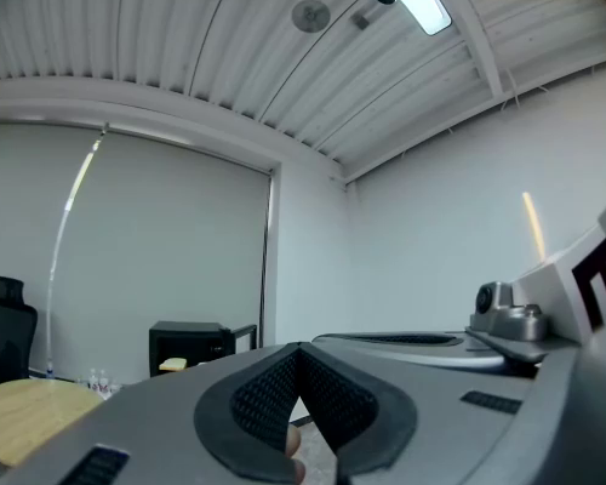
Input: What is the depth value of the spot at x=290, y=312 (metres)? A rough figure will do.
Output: 1.48 m.
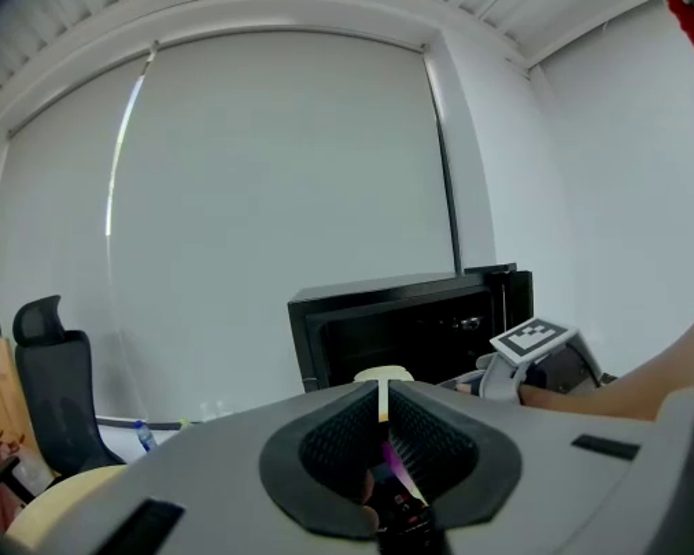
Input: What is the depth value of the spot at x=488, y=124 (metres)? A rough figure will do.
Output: 0.81 m.
